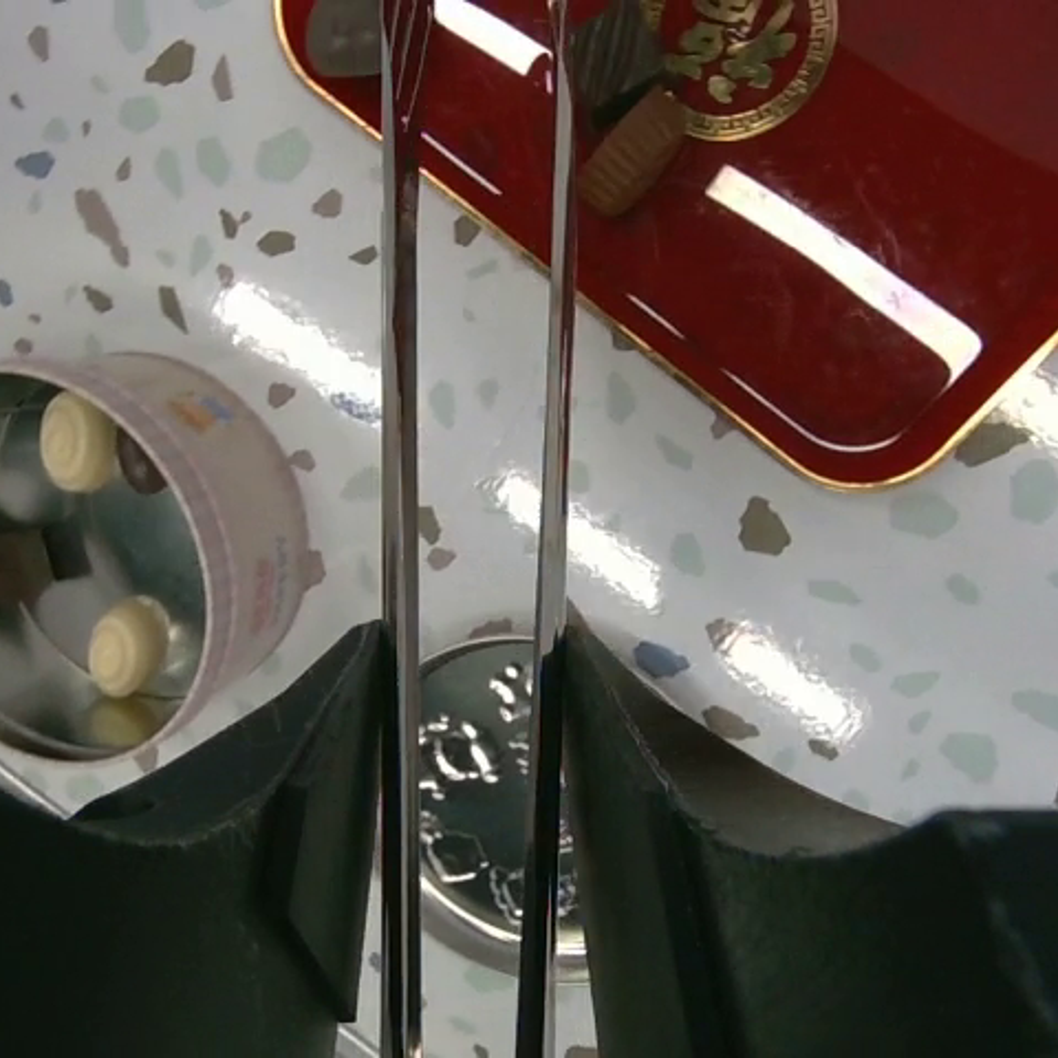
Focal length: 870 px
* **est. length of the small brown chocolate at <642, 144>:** 4cm
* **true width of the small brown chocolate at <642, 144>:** 2cm
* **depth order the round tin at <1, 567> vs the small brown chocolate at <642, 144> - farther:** The round tin
